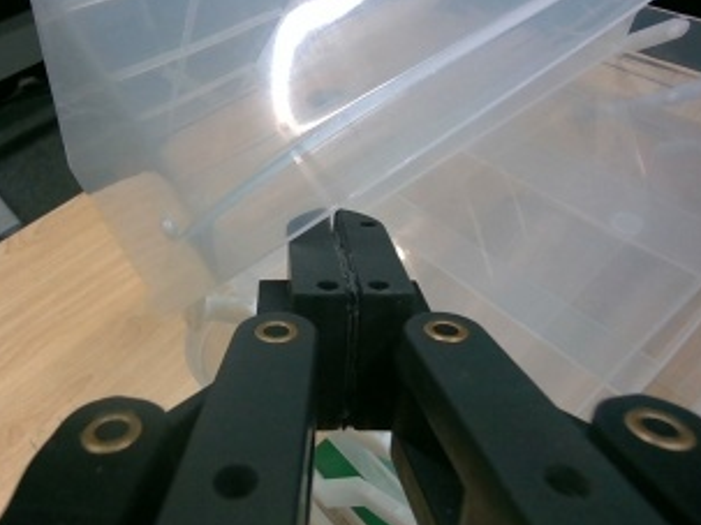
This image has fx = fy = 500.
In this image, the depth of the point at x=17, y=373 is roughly 328 millimetres.
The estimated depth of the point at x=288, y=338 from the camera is 77 millimetres.
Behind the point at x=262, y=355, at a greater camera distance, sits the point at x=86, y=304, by 296 millimetres.
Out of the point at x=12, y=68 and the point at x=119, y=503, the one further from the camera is the point at x=12, y=68.
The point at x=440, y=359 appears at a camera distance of 72 millimetres.
